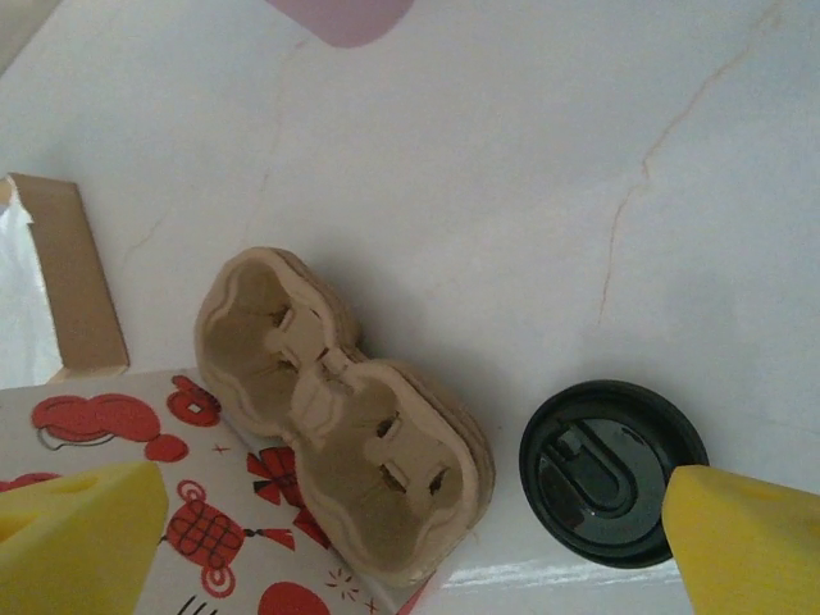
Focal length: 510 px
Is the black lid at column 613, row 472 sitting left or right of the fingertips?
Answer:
right
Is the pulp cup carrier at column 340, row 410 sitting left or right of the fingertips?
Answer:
left
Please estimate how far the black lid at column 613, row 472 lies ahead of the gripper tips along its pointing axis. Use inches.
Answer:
4.2 in
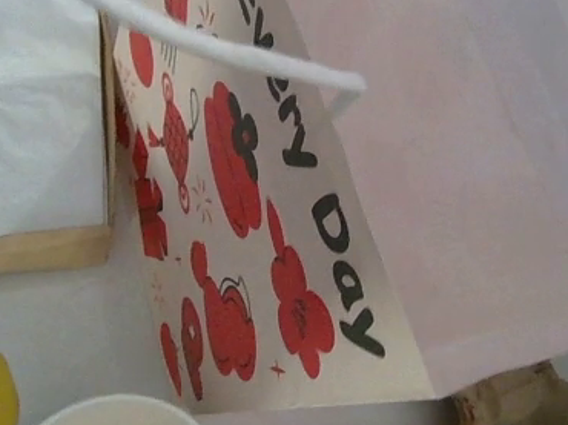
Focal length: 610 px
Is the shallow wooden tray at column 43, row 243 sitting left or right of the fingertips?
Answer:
left
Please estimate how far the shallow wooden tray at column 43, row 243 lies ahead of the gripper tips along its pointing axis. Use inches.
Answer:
7.4 in
